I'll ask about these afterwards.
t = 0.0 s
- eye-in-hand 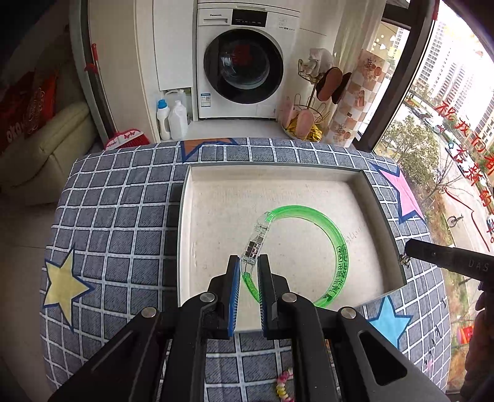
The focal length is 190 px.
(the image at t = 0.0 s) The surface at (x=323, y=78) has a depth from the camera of 82.9 cm.
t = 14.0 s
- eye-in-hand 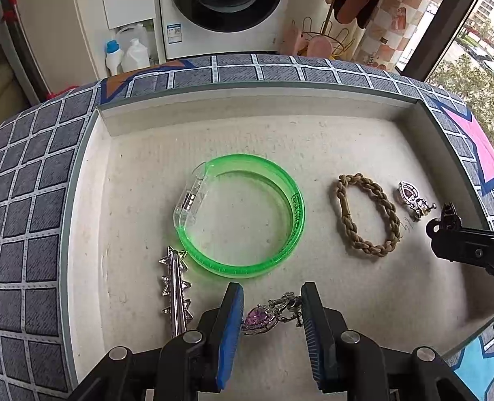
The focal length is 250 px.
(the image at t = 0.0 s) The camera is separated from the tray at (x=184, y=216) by 22.7 cm.
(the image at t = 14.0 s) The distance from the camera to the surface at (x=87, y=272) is 12.5 cm.
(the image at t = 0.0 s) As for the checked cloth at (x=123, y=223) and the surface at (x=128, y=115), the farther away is the surface at (x=128, y=115).
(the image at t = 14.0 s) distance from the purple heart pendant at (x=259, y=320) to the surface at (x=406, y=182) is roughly 14.9 cm
